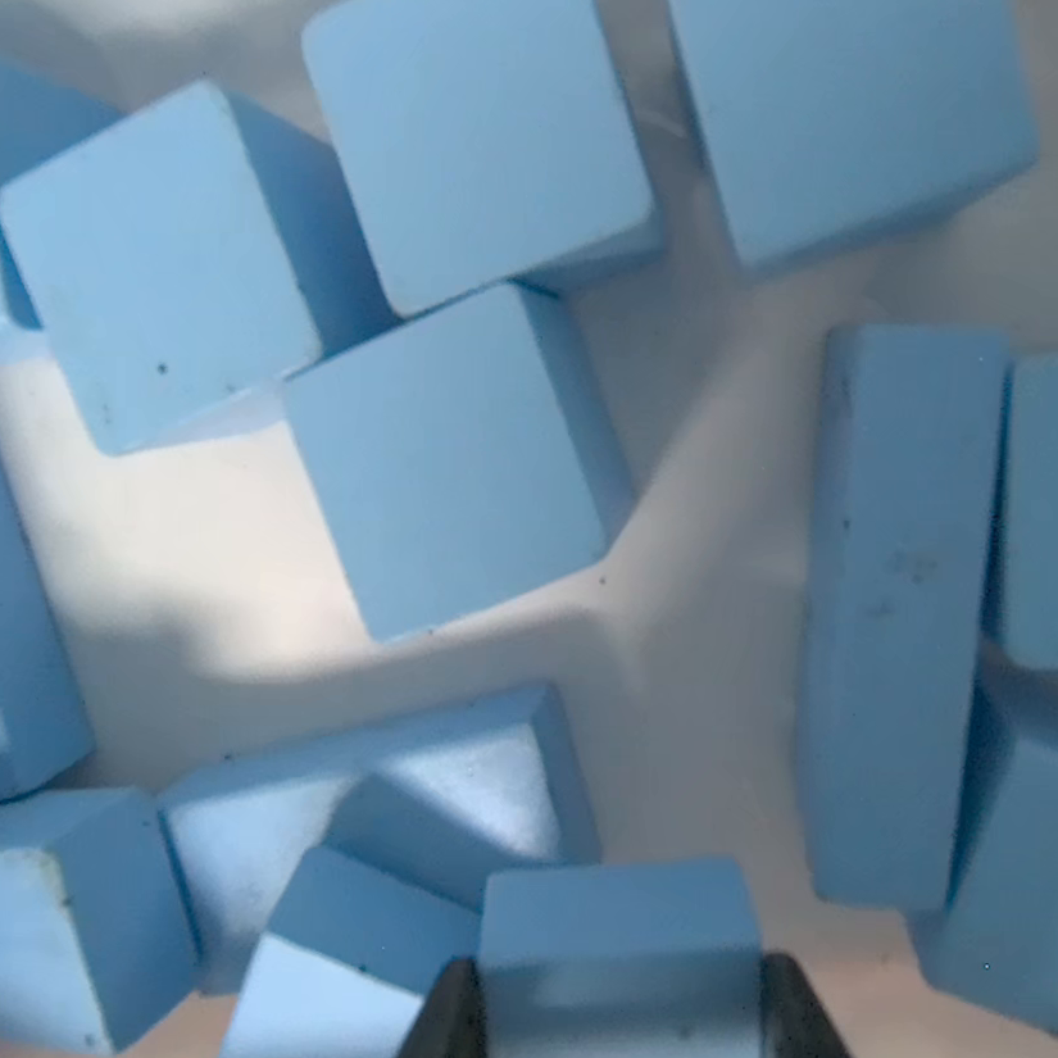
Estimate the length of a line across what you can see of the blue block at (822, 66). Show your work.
Real size ≈ 3.1 cm
Opposite edges: (692, 107), (1010, 9)
Size in pixels = √((1010 - 692)² + (107 - 9)²) = 333 px
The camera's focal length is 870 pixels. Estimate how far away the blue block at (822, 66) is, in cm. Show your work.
Distance from the camera = focal length · real size / size in pixels = 870 · 3.1 / 333 = 8.1 cm
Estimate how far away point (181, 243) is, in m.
0.096
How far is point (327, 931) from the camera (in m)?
0.110
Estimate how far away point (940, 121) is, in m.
0.084
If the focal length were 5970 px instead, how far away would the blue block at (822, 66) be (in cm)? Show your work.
Distance from the camera = focal length · real size / size in pixels = 5970 · 3.1 / 333 = 55.6 cm
